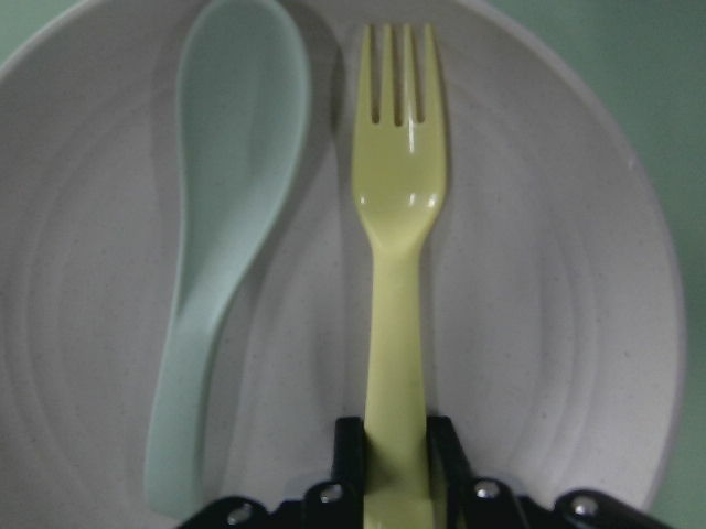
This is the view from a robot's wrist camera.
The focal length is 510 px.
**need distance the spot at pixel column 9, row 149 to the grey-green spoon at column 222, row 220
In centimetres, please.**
5.4 cm.

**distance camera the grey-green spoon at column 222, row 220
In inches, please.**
5.5 in.

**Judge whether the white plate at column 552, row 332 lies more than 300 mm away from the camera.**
No.

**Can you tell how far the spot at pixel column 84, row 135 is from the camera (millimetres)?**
136 mm.

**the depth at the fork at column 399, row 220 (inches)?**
5.5 in.

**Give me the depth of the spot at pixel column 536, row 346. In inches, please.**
5.7 in.

